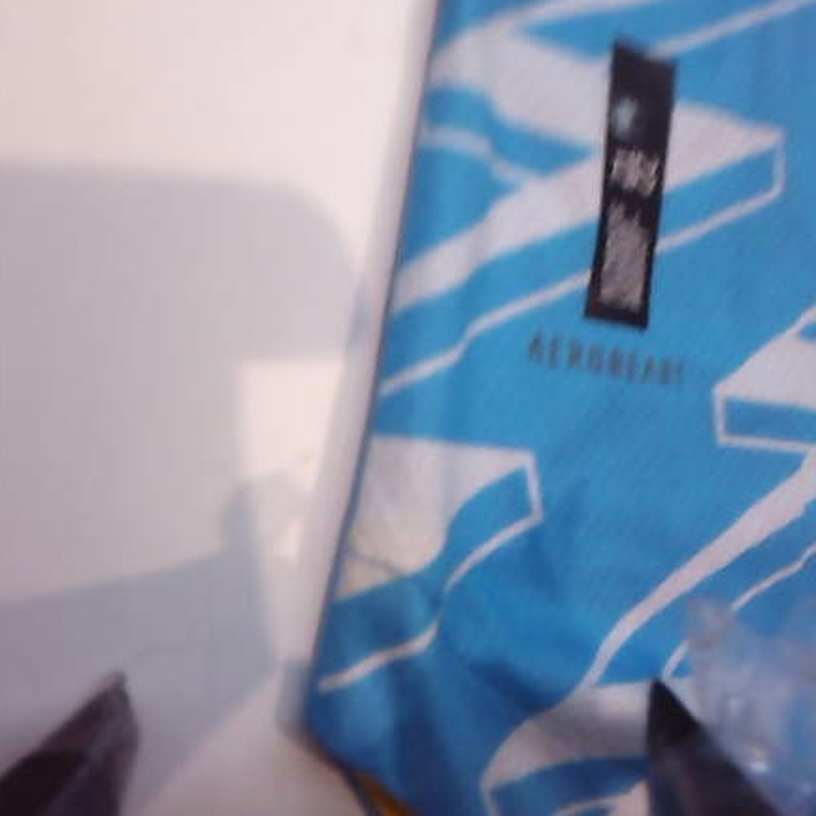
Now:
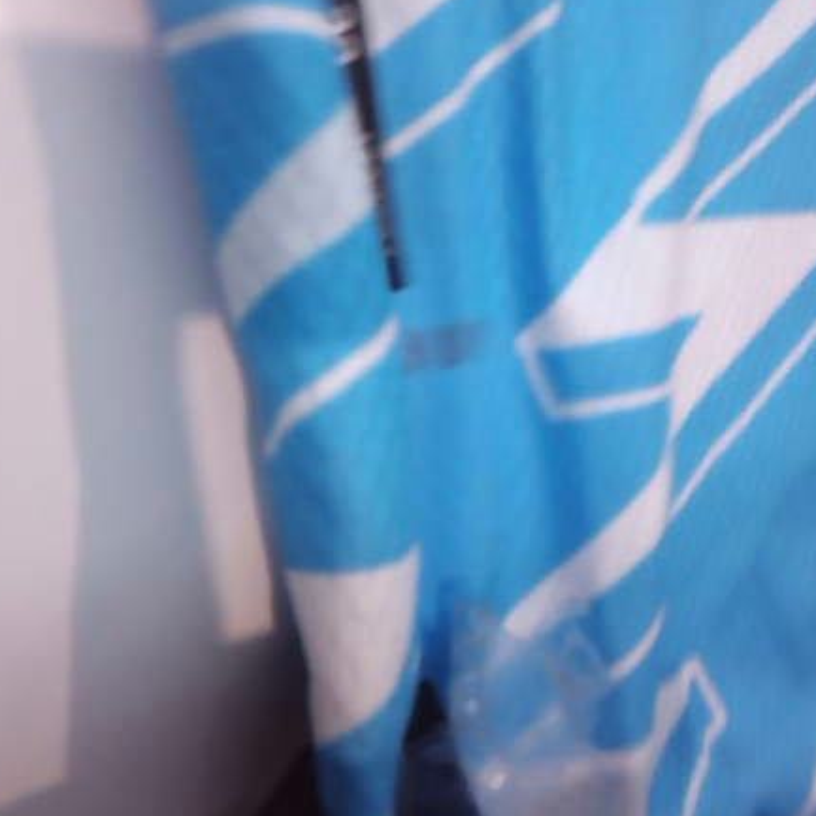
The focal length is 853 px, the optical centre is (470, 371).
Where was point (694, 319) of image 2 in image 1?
out of view
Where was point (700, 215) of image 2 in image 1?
out of view
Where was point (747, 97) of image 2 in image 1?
out of view
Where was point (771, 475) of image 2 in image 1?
out of view
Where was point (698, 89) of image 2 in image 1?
out of view
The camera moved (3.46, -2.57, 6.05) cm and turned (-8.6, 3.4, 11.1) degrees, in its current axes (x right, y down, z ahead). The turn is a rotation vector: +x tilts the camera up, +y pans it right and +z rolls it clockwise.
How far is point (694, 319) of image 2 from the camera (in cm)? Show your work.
Same point in image 1: out of view, so can't triangulate
Estimated depth ~ 13.6 cm
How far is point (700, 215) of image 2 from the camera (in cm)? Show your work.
Same point in image 1: out of view, so can't triangulate
Estimated depth ~ 13.6 cm
